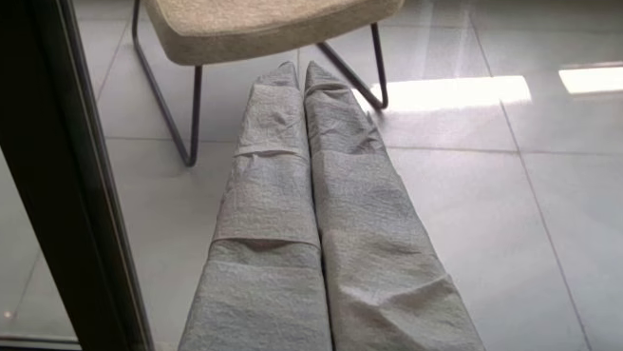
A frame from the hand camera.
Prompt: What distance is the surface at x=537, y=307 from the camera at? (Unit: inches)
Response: 52.9

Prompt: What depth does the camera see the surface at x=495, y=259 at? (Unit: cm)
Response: 142.1

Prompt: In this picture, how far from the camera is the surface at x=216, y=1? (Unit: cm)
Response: 138.4

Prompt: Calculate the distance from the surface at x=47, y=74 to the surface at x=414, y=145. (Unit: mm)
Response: 1171

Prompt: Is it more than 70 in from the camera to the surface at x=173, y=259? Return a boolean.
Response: False

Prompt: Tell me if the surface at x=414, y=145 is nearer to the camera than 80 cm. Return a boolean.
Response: False

